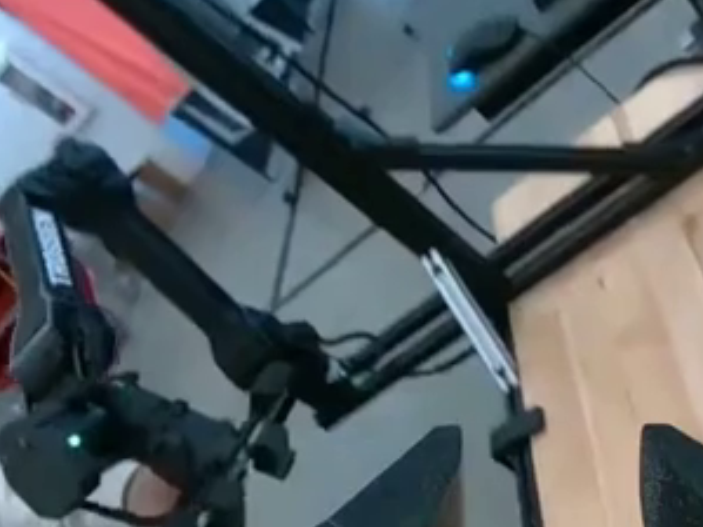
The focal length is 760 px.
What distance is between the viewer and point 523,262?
782mm

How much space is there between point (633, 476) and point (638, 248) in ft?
0.770

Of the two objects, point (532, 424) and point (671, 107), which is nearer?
point (532, 424)

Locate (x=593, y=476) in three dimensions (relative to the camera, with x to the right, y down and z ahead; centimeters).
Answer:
(19.0, 16.7, 56.7)

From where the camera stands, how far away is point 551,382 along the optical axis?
0.669 meters

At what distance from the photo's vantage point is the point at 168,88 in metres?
4.150

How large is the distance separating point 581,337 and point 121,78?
3.874 m

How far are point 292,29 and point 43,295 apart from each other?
458.6cm

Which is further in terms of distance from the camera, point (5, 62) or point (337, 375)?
point (5, 62)

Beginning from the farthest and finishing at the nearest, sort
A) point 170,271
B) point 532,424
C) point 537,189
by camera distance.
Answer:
1. point 537,189
2. point 170,271
3. point 532,424

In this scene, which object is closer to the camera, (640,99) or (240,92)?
(240,92)

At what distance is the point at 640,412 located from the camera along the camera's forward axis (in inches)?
22.35

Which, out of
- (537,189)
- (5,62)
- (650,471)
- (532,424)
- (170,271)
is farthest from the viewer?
(5,62)

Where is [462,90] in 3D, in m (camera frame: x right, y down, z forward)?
(0.150, -0.229, 1.024)

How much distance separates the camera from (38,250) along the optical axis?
0.617 meters

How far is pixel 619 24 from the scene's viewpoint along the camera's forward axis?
0.935 metres

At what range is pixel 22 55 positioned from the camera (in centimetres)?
525.0

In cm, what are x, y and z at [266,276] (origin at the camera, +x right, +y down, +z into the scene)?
(-39.9, 7.2, 393.3)

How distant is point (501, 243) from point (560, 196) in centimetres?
8.2

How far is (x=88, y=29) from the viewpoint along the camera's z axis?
411.6 cm

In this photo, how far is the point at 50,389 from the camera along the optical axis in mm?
561

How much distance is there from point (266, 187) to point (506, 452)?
14.014 feet

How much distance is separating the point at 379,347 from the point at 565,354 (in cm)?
27.5
